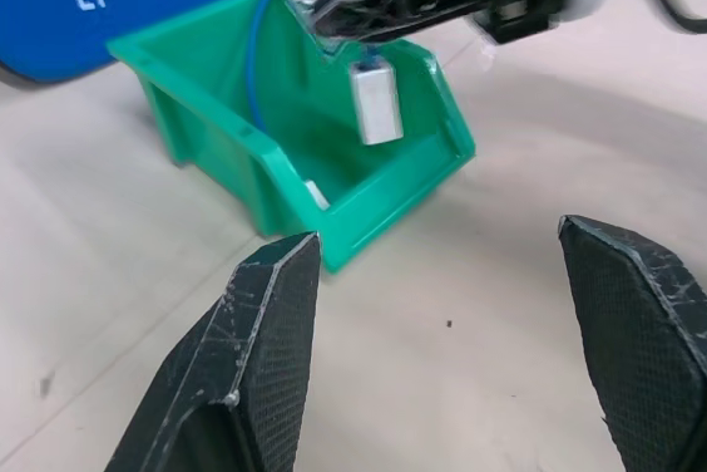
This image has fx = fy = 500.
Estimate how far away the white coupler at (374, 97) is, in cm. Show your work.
Physical span ≈ 2.1 cm
Edge pixels: (353, 101), (398, 93)
Span in the image = sqrt((398 - 353)^2 + (101 - 93)^2) = 46 px
Depth = focal length * physical span / span in the image = 500 * 2.1 / 46 = 22.8 cm
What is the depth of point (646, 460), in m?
0.069
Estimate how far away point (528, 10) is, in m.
0.203
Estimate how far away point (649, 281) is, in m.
0.070
